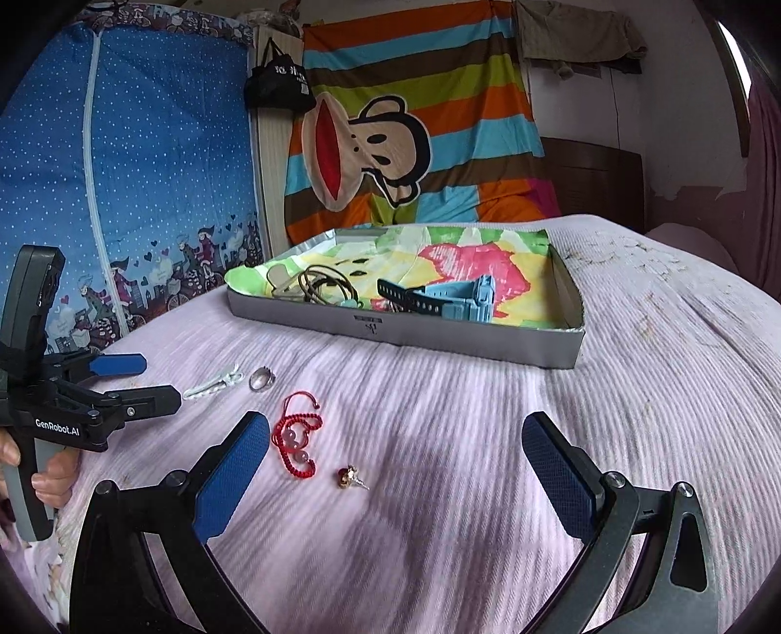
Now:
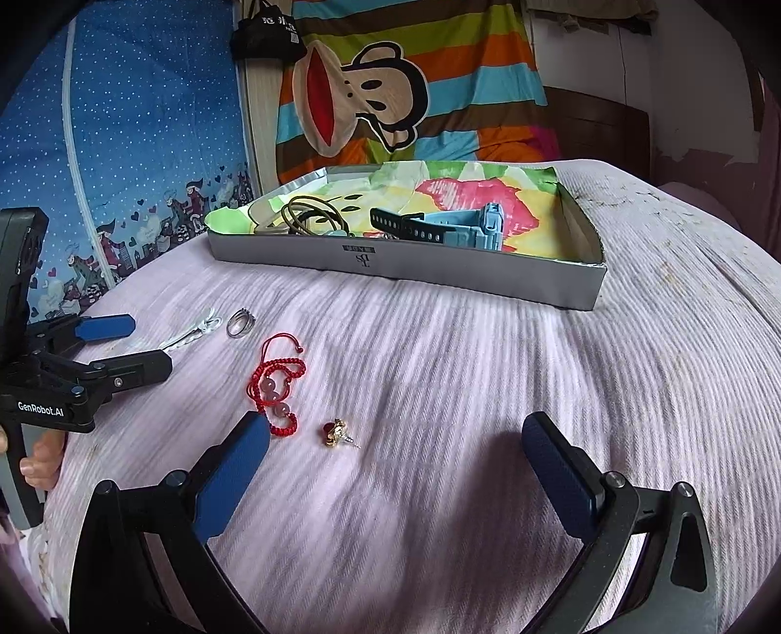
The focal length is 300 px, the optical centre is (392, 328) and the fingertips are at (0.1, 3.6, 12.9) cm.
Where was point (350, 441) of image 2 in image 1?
[360, 483]
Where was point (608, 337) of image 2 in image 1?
[583, 392]
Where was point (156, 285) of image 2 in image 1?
[178, 333]
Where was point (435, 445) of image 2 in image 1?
[431, 486]
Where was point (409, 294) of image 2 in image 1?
[411, 360]
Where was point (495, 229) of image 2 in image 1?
[487, 301]
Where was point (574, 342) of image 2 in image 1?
[553, 398]
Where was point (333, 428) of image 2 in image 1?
[346, 472]
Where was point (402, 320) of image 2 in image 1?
[405, 383]
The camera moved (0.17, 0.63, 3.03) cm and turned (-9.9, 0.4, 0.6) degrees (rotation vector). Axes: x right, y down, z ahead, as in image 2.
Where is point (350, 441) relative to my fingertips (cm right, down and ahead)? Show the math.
In image 1: (360, 483)
Lens distortion: too large to triangulate
Estimated depth ≈ 12.3 cm
Right of the camera ≈ -1.8 cm
Down from the camera ≈ 4.9 cm
From the fingertips = (right, down, depth) - fingertips = (-1.8, 4.9, 12.3) - (0.1, 3.6, 12.9) = (-1.9, 1.3, -0.6) cm
Between the fingers? maybe
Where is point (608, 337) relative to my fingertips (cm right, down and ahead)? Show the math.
In image 1: (583, 392)
Lens distortion: too large to triangulate
Estimated depth ≈ 13.1 cm
Right of the camera ≈ 11.6 cm
Down from the camera ≈ 0.5 cm
From the fingertips = (right, down, depth) - fingertips = (11.6, 0.5, 13.1) - (0.1, 3.6, 12.9) = (11.5, -3.1, 0.2) cm
Between the fingers? no
